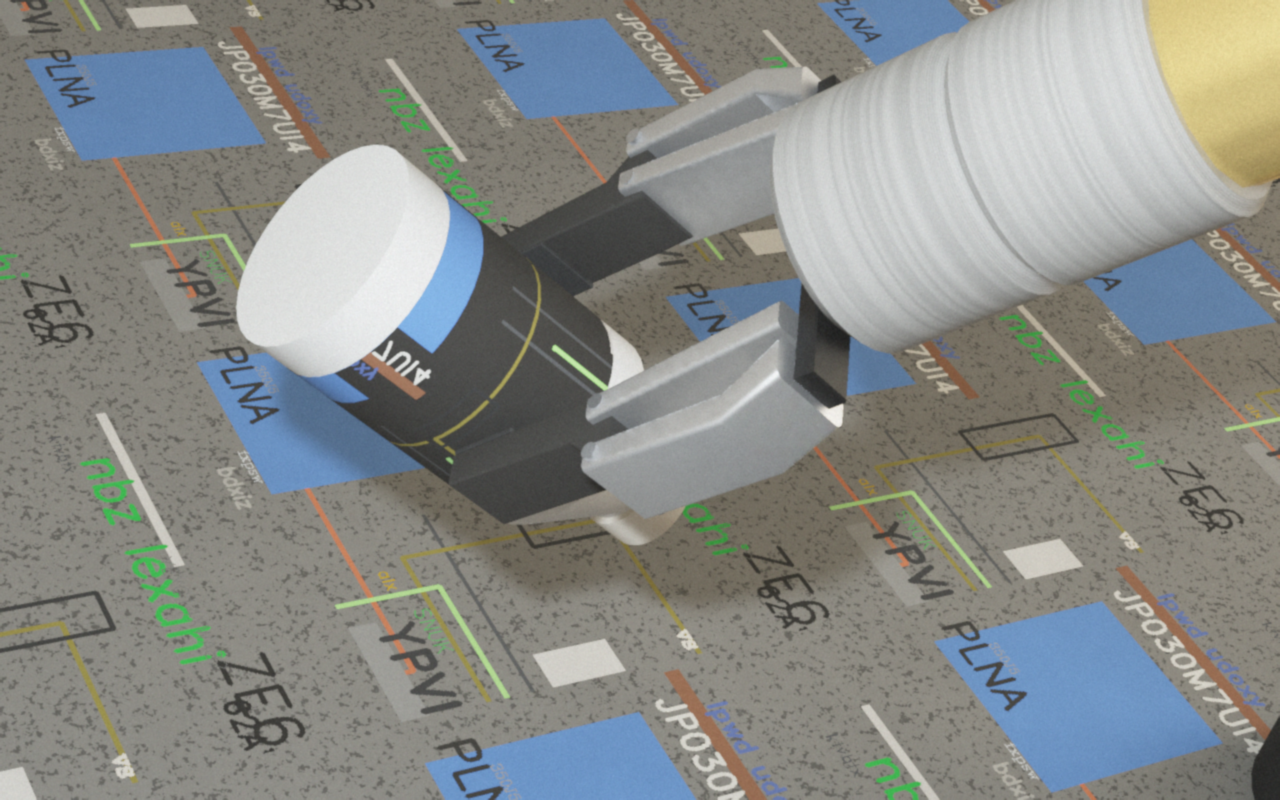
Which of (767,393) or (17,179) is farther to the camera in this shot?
(17,179)

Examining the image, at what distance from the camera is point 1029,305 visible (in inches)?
45.12

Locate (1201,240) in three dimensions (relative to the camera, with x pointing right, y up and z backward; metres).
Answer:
(0.283, 0.080, -1.230)

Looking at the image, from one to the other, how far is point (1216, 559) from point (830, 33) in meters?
0.407

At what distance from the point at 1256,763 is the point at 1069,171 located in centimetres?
45.3

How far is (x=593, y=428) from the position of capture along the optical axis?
1.993 ft

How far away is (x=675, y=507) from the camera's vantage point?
0.607 meters

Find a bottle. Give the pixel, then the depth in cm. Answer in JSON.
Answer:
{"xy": [427, 321], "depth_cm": 61.5}

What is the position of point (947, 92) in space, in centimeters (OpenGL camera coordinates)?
(6.9, 6.9, -55.1)

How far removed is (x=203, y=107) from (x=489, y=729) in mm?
386

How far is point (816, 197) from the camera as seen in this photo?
568 millimetres

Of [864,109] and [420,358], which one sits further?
[420,358]

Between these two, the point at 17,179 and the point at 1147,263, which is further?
the point at 1147,263

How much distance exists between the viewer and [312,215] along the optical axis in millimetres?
639

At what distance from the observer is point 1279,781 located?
2.943 feet

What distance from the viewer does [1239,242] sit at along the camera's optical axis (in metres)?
1.237

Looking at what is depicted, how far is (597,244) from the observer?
0.667 metres

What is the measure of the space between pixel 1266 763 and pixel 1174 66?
45.5cm
